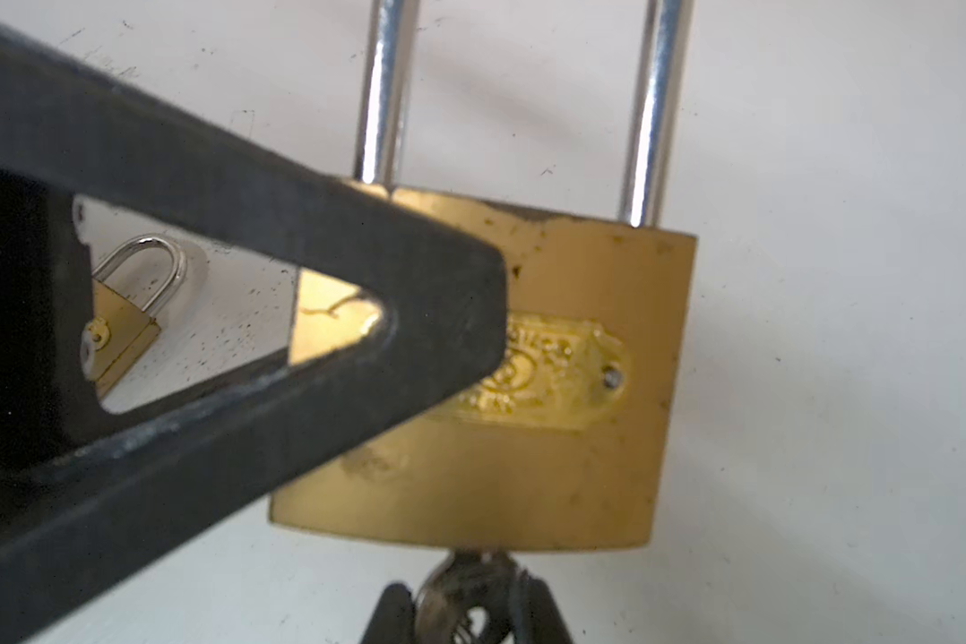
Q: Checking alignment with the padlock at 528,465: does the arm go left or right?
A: Right
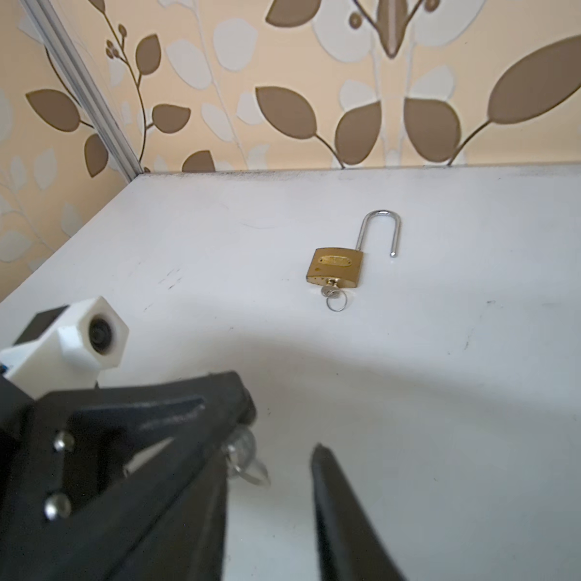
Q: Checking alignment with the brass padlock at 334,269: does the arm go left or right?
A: Right
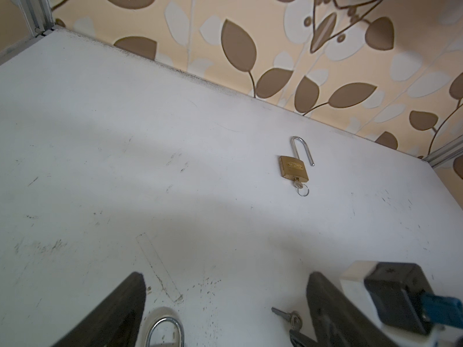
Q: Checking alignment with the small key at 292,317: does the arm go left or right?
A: Right
